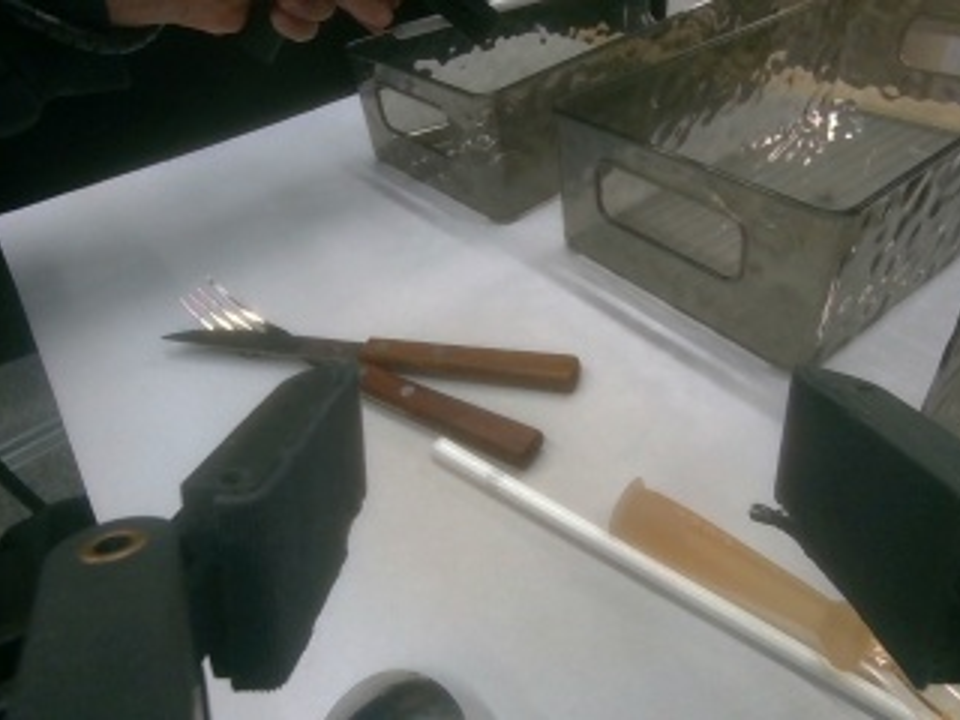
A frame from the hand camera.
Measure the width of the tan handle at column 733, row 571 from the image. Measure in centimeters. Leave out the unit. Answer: 1.7
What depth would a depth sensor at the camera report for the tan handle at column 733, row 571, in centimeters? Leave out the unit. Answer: 19.6
